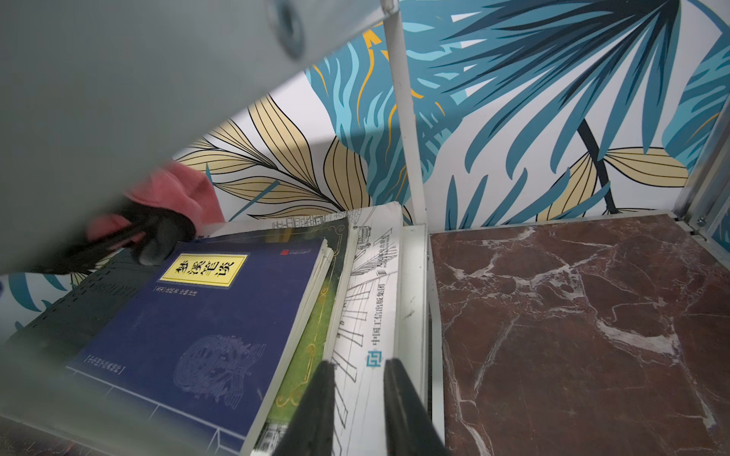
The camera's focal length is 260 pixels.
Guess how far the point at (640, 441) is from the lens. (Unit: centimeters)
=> 23.1 cm
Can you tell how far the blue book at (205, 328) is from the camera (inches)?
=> 7.2 in
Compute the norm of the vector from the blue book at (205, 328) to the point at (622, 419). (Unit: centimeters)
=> 38.1 cm
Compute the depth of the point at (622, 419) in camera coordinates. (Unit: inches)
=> 9.6 in
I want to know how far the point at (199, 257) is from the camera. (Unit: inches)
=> 9.9 in
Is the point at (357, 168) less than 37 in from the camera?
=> yep
